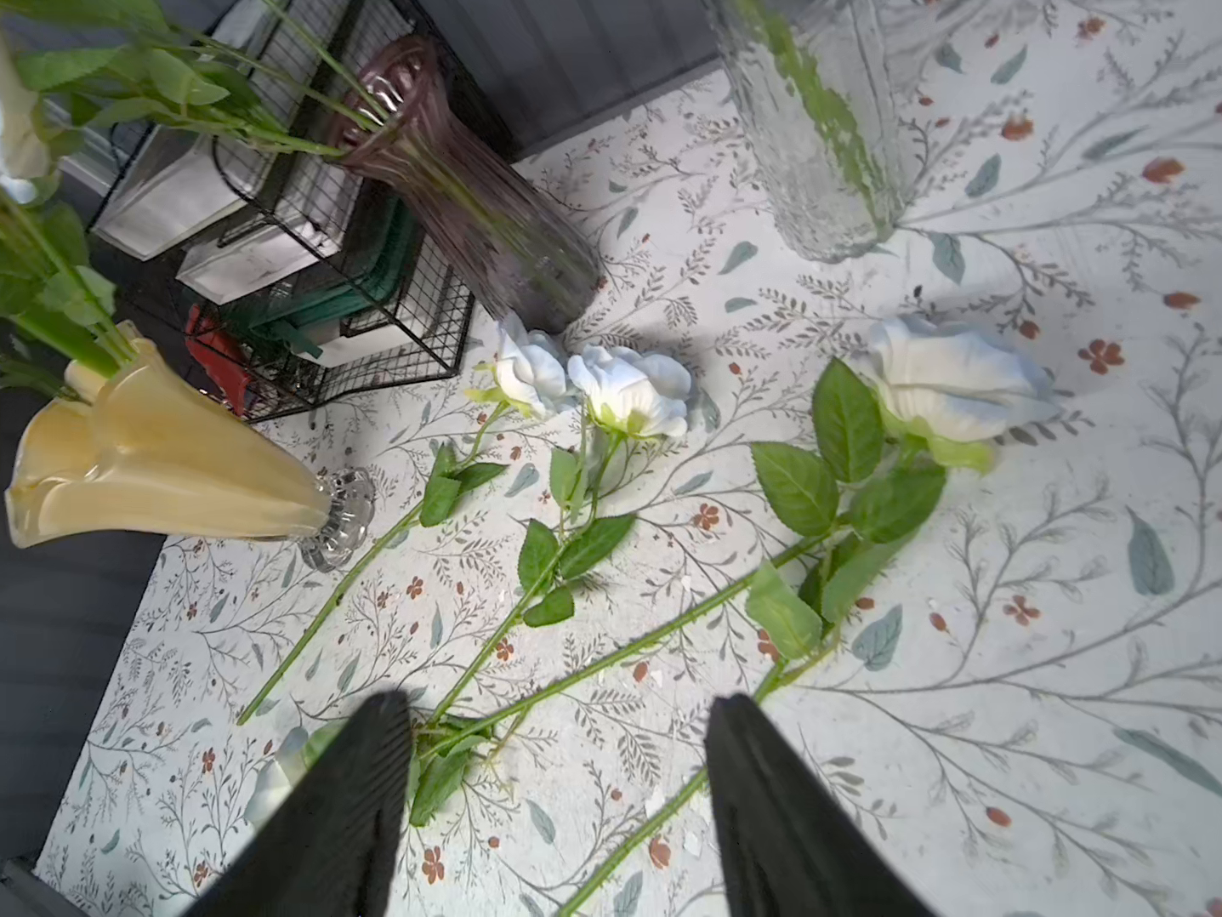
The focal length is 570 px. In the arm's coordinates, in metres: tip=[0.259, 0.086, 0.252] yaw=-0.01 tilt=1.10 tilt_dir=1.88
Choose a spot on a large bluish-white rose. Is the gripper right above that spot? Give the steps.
Large bluish-white rose: at (635, 387)
Spot straight below the gripper: (835, 756)
Gap right in the picture ≈ -0.068 m
Gap up in the picture ≈ 0.186 m
Picture right, in the arm's axes = (cos(yaw), sin(yaw)) = (cos(-0.01), sin(-0.01)) = (1.000, -0.010)
Picture up, in the arm's axes = (-sin(yaw), cos(yaw)) = (0.010, 1.000)
Move = gap right × picture right + gap up × picture up = -0.068 × (1.000, -0.010) + 0.186 × (0.010, 1.000) = (-0.066, 0.187) m
New position = tip + move = (0.259, 0.086) + (-0.066, 0.187) = (0.193, 0.273) m
Distance to move = √((-0.066)² + 0.187²) = 0.198 m
Lined up (within 0.02 m)? 0.198 ≥ 0.02, so no
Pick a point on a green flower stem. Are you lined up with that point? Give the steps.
Green flower stem: at (403, 525)
Spot straight below the gripper: (835, 756)
Gap right in the picture ≈ -0.307 m
Gap up in the picture ≈ 0.158 m
Picture right, in the arm's axes = (cos(yaw), sin(yaw)) = (cos(-0.01), sin(-0.01)) = (1.000, -0.010)
Picture up, in the arm's axes = (-sin(yaw), cos(yaw)) = (0.010, 1.000)
Move = gap right × picture right + gap up × picture up = -0.307 × (1.000, -0.010) + 0.158 × (0.010, 1.000) = (-0.305, 0.161) m
New position = tip + move = (0.259, 0.086) + (-0.305, 0.161) = (-0.046, 0.247) m
Distance to move = √((-0.305)² + 0.161²) = 0.345 m
Lined up (within 0.02 m)? 0.345 ≥ 0.02, so no
